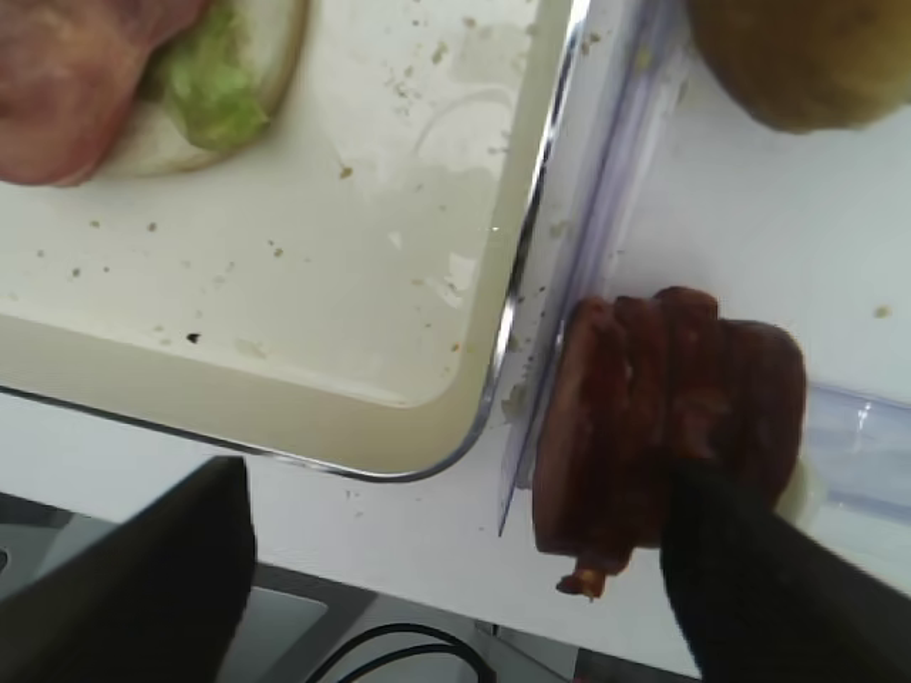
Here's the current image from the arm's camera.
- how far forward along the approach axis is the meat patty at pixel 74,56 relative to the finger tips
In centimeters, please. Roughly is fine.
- 7 centimeters
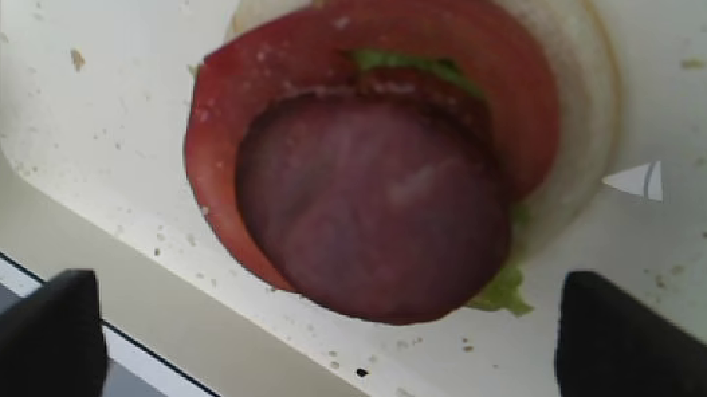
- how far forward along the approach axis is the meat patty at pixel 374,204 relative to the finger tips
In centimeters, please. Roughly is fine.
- 2 centimeters
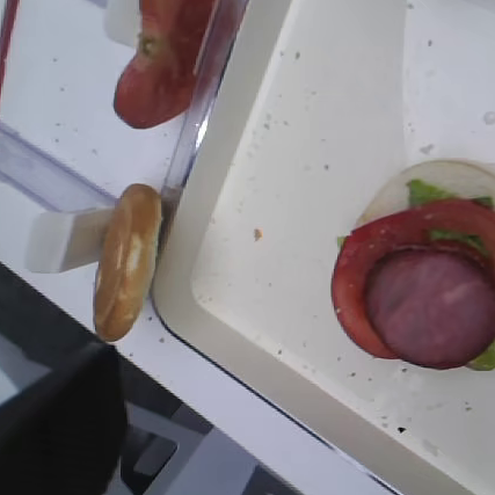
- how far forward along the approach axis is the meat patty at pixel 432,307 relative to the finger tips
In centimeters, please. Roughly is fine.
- 12 centimeters
